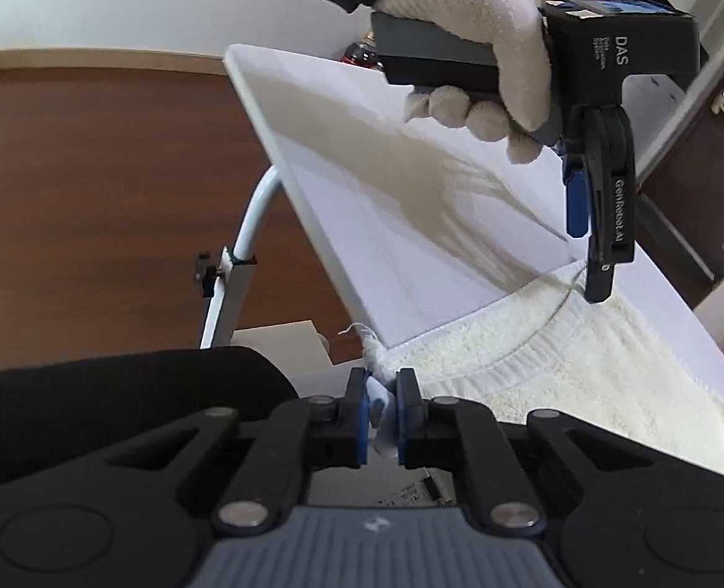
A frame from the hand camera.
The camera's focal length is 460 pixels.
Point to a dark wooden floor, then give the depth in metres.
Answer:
(36, 200), 0.97 m
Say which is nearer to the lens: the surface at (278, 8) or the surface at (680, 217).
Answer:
the surface at (278, 8)
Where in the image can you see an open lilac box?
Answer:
This photo doesn't show any open lilac box.
